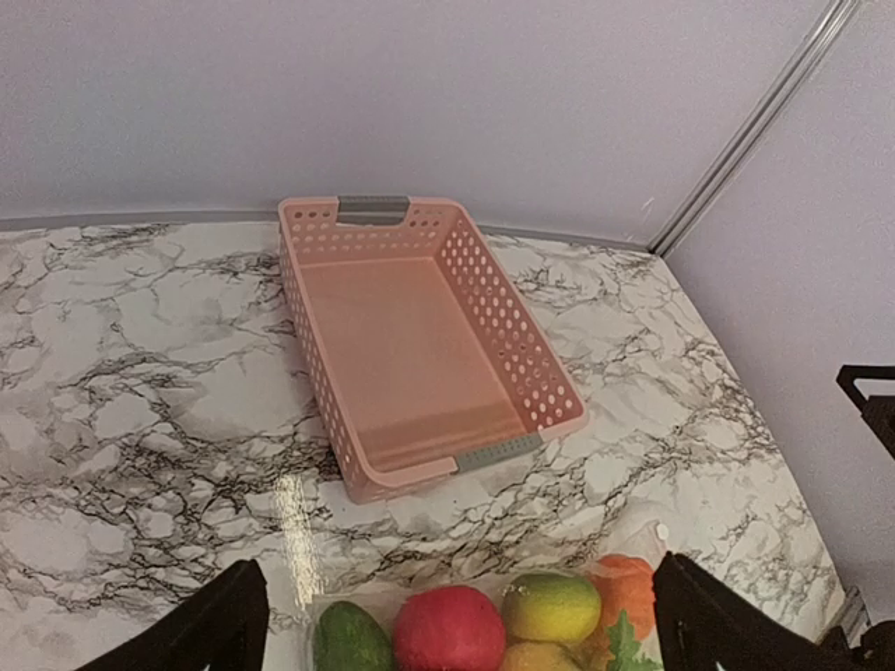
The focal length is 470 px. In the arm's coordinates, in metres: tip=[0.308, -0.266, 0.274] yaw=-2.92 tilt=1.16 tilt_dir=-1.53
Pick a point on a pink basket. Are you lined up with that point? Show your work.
Pink basket: pixel (439, 380)
Where the gripper would land if lowered vertically: (330, 643)
Offset right in the image ≈ 0.084 m
Offset up in the image ≈ 0.256 m
Image right, in the arm's axes = (cos(yaw), sin(yaw)) = (cos(-2.92), sin(-2.92)) = (-0.976, -0.220)
Image up, in the arm's axes = (-sin(yaw), cos(yaw)) = (0.220, -0.976)
Move = offset right × image right + offset up × image up = 0.084 × (-0.976, -0.220) + 0.256 × (0.220, -0.976) = (-0.026, -0.268) m
New position = tip + move = (0.308, -0.266) + (-0.026, -0.268) = (0.282, -0.534) m
Distance to move = √((-0.026)² + (-0.268)²) = 0.269 m
Lined up (within 0.02 m)? 0.269 ≥ 0.02, so no
